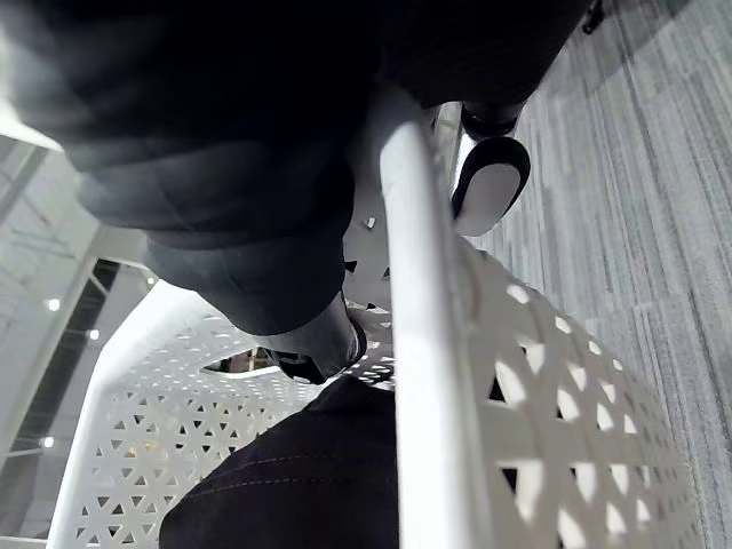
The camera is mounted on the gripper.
Query: Measure how far point x=265, y=339 and point x=553, y=427 are from each other. Use centimeters. A rough figure will do. Spell it out.
Result: Seven centimetres
Query: Ranking point x=188, y=531 and point x=272, y=380 by distance from the camera, which comes out farther?
Result: Point x=272, y=380
Query: Would you say point x=618, y=301 sits under 57 centimetres away from the camera?
Result: No
Query: For my depth test, please say which of point x=710, y=153 and point x=643, y=522 is the farther object.
Result: Point x=710, y=153
Query: Where along the depth axis is point x=553, y=427, counting from the camera? Use centimeters. A rough figure will do. Spell it out.
Result: Six centimetres
Query: Can you measure point x=643, y=522 to point x=188, y=531? Use centimeters. A rough figure will do. Spell it out.
Result: Eleven centimetres
Query: What is the depth value of point x=265, y=339? Use centimeters. A rough figure will do. Spell it out.
Result: Nine centimetres
